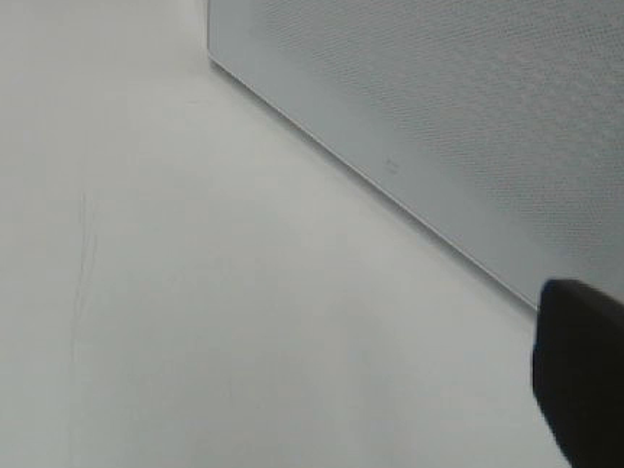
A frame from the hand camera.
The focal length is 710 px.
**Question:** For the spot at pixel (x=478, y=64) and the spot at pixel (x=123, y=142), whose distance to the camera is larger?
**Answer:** spot at pixel (x=123, y=142)

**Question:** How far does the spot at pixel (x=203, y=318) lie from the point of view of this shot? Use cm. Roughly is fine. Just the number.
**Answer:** 41

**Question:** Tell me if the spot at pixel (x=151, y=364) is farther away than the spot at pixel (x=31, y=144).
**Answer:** No

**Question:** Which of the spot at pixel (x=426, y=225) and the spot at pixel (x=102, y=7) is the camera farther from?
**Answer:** spot at pixel (x=102, y=7)

